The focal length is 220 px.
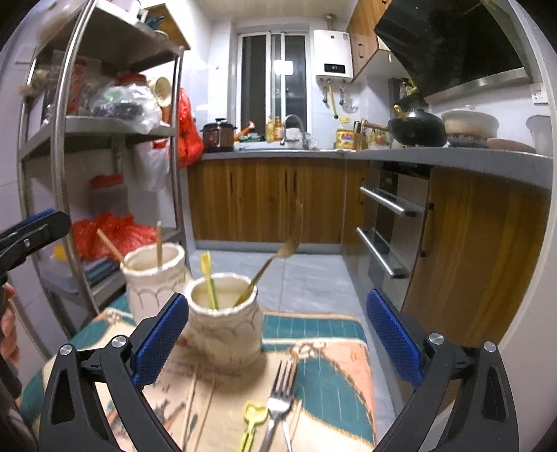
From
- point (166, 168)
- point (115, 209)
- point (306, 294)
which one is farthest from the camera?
point (306, 294)

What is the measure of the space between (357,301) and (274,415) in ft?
3.592

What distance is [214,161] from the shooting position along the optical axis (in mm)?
1559

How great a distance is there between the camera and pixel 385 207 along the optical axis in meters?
0.809

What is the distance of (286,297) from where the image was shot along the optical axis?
121.3cm

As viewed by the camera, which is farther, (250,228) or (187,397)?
(250,228)

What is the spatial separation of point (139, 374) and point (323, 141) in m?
2.127

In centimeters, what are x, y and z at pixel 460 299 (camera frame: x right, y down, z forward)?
(37.7, 14.9, 32.5)

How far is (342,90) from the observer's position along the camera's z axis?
1774 mm

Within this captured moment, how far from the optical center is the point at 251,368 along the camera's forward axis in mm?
229

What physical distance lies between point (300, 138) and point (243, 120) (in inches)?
26.09

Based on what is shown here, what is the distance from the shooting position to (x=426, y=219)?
0.500 m

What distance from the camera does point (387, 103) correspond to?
1.568 meters

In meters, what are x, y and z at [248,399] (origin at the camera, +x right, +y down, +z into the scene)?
(-0.033, 0.187, 0.185)

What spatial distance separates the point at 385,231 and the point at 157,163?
1.048 meters

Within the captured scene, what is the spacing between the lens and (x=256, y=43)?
1810 millimetres

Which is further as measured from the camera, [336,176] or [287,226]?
[287,226]

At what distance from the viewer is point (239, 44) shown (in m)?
1.811

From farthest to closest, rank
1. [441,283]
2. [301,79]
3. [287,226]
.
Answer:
[301,79], [287,226], [441,283]

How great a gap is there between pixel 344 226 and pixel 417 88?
3.732ft

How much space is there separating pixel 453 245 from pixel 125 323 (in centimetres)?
65.1

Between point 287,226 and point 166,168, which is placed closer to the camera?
point 166,168

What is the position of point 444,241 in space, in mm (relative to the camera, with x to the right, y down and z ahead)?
(387, 34, 412)
